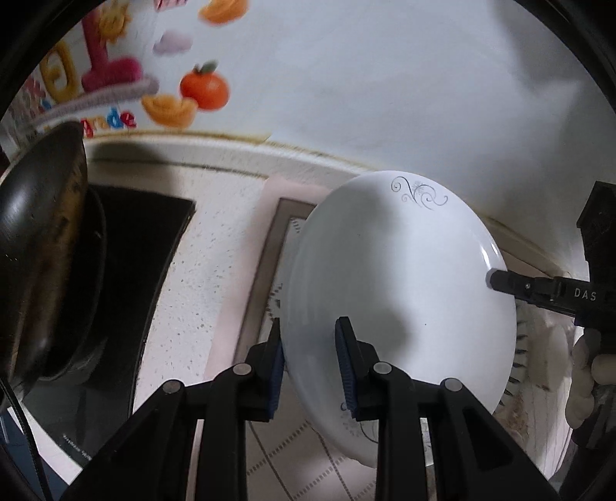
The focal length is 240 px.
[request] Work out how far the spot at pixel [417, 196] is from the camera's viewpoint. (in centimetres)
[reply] The camera is 15.5 centimetres from the spot at pixel [417, 196].
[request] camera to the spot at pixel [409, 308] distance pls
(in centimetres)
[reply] The depth is 14.9 centimetres.
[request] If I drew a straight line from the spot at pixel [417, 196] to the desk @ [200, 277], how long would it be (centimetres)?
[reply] Straight line: 21.9 centimetres.
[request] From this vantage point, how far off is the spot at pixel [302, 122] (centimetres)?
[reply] It's roughly 26.3 centimetres from the lens.
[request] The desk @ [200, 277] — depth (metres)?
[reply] I'd estimate 0.232 metres.
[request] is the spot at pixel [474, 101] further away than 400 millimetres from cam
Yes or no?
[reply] No
